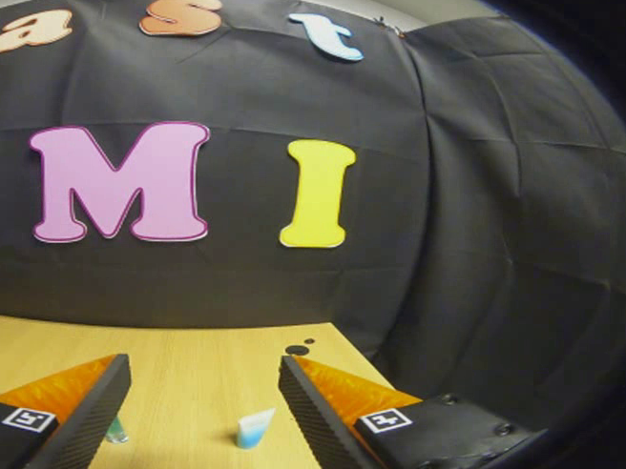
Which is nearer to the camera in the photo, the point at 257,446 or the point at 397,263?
the point at 257,446

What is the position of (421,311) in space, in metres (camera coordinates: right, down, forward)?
(0.368, 0.245, 0.823)

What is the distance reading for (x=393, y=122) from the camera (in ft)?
2.364

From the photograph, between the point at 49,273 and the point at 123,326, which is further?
the point at 123,326

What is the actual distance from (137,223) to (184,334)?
0.317 metres

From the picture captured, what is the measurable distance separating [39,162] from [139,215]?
0.272 metres

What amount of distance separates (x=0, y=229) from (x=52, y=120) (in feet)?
1.034

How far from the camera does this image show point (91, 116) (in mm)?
404

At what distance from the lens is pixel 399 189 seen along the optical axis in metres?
0.762

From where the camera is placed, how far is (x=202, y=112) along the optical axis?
50.9 centimetres

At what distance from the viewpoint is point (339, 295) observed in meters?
0.758

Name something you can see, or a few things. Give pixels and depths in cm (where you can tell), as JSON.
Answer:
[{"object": "greenish bottle", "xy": [115, 431]}, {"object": "small tube", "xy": [254, 429], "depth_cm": 28.4}]

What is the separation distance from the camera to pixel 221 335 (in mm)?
626

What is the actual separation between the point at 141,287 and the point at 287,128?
0.517 metres

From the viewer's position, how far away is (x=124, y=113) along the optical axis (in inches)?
17.20

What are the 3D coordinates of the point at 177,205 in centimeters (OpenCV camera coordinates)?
(-26.5, -7.0, 52.6)

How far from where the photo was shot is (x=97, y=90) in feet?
1.298

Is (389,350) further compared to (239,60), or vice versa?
(389,350)
